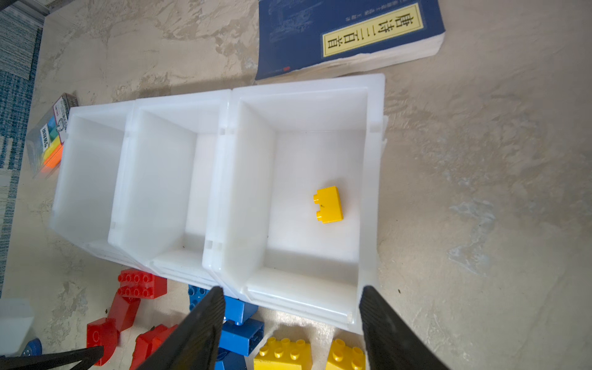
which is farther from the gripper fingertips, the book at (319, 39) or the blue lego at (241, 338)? the book
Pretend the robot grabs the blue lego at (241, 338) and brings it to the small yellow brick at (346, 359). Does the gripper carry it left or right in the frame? right
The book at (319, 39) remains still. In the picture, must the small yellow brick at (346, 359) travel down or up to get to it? up
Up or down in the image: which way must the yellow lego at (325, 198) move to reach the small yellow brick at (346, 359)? down
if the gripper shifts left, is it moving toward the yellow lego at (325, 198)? no
